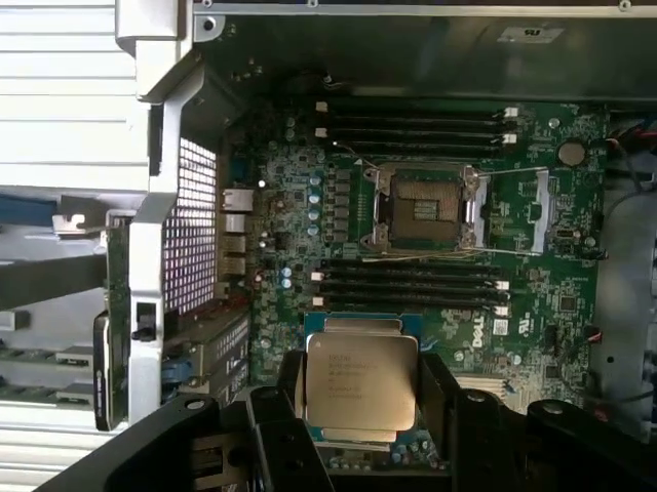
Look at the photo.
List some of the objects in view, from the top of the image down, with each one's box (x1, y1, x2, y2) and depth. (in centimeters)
green computer motherboard: [230, 97, 608, 412], 32.2 cm
black RAM slot: [328, 107, 504, 125], 33.1 cm
black RAM slot: [328, 130, 503, 147], 33.3 cm
black RAM slot: [332, 135, 503, 152], 33.2 cm
black RAM slot: [326, 141, 503, 159], 32.9 cm
metal CPU socket: [360, 162, 468, 254], 33.6 cm
green expansion card: [93, 216, 131, 430], 29.8 cm
black RAM slot: [320, 258, 502, 275], 33.8 cm
black RAM slot: [322, 270, 494, 288], 34.1 cm
black RAM slot: [319, 281, 508, 303], 33.9 cm
black RAM slot: [322, 292, 498, 310], 34.1 cm
metal CPU socket: [306, 331, 418, 432], 13.8 cm

